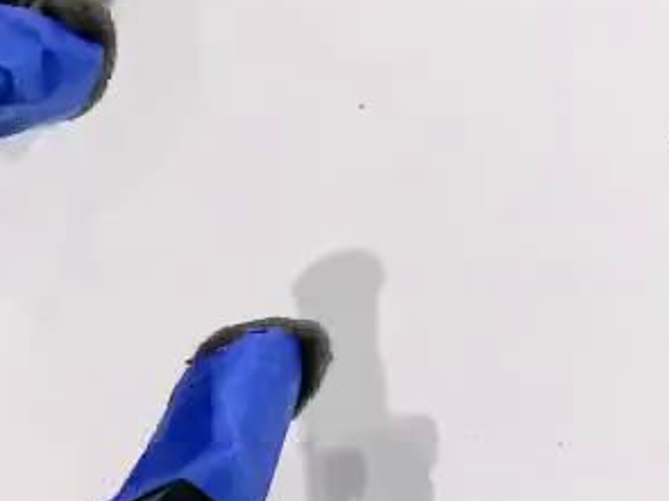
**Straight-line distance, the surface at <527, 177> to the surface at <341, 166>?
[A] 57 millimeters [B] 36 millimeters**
B

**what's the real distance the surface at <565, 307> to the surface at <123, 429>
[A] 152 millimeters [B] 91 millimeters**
B

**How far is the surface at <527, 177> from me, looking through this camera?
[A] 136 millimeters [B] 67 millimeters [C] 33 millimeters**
A

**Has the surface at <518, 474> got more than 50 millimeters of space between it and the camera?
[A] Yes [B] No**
A

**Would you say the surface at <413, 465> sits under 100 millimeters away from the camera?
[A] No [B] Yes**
A

